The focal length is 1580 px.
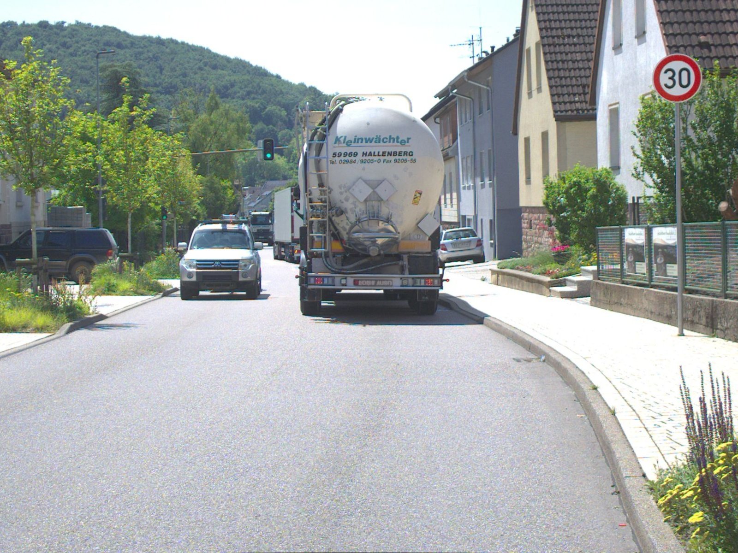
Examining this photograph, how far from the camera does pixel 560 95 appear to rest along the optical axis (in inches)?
1836

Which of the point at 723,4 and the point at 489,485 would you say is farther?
the point at 723,4

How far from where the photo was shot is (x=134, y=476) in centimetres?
982

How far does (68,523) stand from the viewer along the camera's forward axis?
27.0ft

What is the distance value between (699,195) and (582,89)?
750 inches

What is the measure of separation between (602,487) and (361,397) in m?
5.23

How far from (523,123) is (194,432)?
4898 centimetres

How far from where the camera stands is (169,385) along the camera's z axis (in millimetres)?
15528

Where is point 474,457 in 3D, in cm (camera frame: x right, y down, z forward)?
(72, 122, 1074)

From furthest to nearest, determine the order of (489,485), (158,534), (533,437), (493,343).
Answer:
(493,343) → (533,437) → (489,485) → (158,534)

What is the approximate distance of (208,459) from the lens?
10441mm

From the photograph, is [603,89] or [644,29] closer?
[644,29]

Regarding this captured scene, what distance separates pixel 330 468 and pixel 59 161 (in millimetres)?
17705

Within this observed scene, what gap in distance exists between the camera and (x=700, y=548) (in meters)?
7.31

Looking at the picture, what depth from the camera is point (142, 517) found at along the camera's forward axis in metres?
8.43

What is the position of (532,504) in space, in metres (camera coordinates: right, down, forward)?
(0.92, 1.28, 8.97)

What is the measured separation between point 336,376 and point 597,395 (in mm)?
3432

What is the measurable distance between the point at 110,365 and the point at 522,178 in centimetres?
4318

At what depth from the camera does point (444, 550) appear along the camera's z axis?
25.2ft

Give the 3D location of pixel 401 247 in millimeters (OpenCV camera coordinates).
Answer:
(562, -485, 26914)

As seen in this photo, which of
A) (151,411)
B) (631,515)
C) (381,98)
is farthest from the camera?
(381,98)

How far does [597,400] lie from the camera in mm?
13751
